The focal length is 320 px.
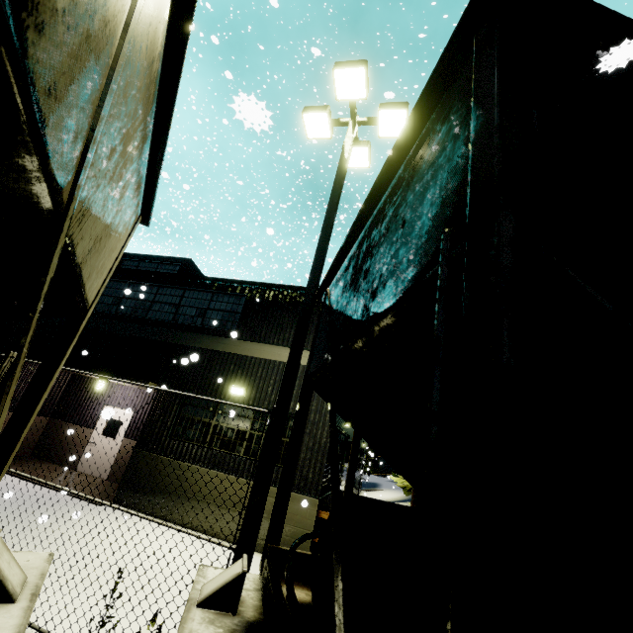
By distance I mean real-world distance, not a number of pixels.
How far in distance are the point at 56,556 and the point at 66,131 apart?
305 inches

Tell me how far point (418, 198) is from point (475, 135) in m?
0.43

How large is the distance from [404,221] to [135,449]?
443 inches

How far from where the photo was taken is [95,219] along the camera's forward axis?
1.80 m

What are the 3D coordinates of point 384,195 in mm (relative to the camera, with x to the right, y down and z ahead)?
(475, -849, 2219)

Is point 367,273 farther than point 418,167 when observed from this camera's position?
Yes

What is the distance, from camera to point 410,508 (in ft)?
8.31

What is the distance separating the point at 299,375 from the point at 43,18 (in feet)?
31.2

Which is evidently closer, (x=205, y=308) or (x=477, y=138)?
(x=477, y=138)

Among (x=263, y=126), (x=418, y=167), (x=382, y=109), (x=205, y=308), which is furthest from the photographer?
(x=205, y=308)

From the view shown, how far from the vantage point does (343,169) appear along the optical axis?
677cm

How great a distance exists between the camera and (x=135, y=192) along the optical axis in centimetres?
247

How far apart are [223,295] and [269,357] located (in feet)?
10.8

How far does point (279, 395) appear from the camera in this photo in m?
4.97

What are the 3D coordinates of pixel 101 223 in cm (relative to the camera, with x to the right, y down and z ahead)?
(-132, -58, 195)

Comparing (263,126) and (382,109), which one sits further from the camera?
(382,109)

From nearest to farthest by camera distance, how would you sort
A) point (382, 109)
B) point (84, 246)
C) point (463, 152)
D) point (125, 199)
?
point (463, 152) → point (84, 246) → point (125, 199) → point (382, 109)

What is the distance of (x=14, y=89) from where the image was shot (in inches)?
30.5

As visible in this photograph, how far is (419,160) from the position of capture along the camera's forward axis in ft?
5.38

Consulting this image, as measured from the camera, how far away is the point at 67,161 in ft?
3.84

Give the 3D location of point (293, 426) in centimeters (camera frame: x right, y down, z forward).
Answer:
(-24, 112, 321)

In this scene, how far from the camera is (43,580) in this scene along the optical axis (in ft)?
6.59

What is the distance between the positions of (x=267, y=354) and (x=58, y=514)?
252 inches
